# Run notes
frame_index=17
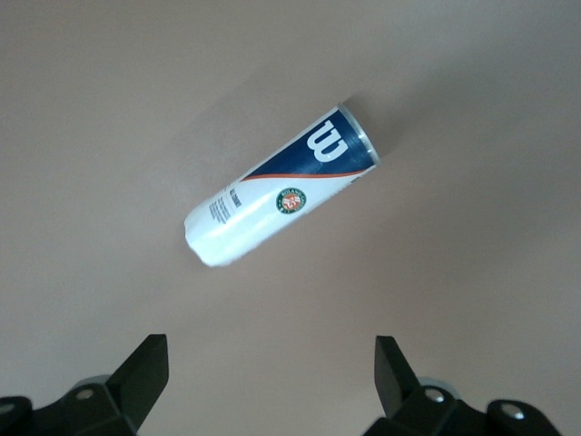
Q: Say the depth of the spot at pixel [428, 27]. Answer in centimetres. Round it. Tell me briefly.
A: About 36cm.
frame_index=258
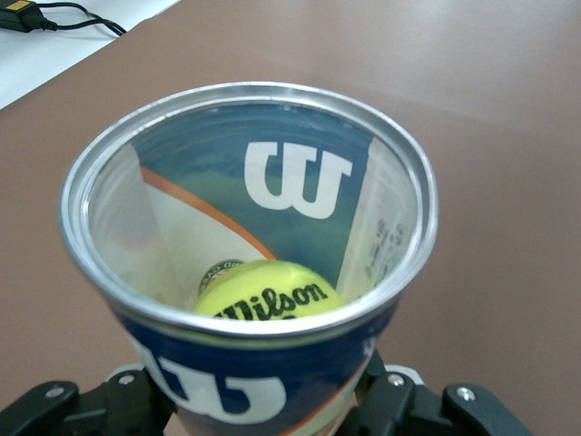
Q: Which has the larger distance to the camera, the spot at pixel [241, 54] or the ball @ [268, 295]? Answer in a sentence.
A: It's the spot at pixel [241, 54].
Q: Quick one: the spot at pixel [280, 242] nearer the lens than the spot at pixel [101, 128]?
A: yes
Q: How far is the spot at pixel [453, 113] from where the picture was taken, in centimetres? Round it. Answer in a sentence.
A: The depth is 43cm.
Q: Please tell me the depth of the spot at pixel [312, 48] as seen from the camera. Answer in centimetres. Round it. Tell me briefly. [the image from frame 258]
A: 52cm, roughly.
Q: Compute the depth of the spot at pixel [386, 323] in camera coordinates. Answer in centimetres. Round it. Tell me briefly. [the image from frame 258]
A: 9cm from the camera.
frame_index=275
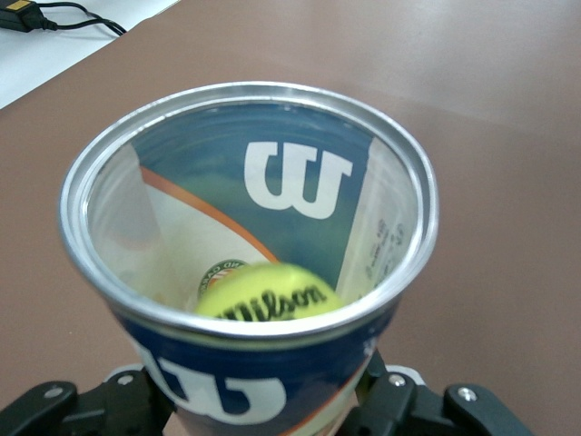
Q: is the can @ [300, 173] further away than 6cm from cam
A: yes
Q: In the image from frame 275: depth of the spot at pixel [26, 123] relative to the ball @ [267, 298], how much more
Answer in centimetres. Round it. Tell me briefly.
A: 25cm farther.
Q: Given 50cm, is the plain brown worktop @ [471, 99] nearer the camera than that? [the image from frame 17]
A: yes
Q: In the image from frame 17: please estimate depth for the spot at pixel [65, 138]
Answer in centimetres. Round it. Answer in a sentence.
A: The depth is 41cm.
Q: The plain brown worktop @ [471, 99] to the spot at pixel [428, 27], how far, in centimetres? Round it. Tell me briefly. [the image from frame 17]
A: Close to 9cm.
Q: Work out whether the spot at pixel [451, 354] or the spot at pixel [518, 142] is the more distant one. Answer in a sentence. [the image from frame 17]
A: The spot at pixel [451, 354] is the farther one.
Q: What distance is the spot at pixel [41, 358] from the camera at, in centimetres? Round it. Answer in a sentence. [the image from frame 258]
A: It's 24cm away.
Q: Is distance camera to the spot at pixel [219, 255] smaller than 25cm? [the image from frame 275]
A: yes
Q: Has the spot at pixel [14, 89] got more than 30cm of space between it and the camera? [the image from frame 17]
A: yes
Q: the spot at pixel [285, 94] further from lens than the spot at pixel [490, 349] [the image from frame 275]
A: no
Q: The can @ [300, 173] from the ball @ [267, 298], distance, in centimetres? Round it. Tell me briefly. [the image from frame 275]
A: About 5cm, straight-line.
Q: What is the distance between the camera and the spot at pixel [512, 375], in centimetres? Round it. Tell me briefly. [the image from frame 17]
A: Somewhere near 48cm.
